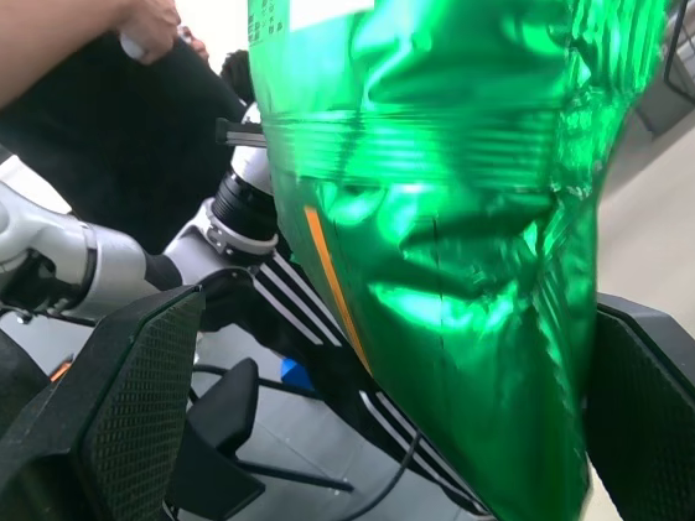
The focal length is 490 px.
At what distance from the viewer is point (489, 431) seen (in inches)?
2.90

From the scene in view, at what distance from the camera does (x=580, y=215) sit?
6.9 centimetres

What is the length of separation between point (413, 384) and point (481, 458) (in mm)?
15

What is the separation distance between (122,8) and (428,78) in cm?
60.1

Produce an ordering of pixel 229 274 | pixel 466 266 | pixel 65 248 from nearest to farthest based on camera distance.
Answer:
pixel 466 266
pixel 65 248
pixel 229 274

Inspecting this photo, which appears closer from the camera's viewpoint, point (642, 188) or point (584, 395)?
point (584, 395)

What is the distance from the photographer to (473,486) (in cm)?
7.6

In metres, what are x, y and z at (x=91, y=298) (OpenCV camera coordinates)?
(-0.160, 0.024, 0.298)

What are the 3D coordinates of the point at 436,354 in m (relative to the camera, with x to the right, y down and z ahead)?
(0.013, 0.014, 0.071)

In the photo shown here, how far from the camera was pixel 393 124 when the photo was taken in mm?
66

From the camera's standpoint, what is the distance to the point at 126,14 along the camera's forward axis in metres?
0.549

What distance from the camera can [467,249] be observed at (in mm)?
66

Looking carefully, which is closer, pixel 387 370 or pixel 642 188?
pixel 387 370

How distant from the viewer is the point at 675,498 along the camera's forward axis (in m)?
0.064

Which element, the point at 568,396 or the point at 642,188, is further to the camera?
the point at 642,188

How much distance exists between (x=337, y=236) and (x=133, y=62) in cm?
71.3

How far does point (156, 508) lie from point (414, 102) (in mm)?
68

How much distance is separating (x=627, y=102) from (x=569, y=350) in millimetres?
35

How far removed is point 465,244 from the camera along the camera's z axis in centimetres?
6.6

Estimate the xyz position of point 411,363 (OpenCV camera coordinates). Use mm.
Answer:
(10, 16, 74)

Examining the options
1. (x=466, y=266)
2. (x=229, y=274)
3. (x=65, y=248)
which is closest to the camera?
(x=466, y=266)

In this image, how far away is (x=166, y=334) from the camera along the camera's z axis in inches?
3.13

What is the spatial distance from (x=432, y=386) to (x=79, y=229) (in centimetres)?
28.8
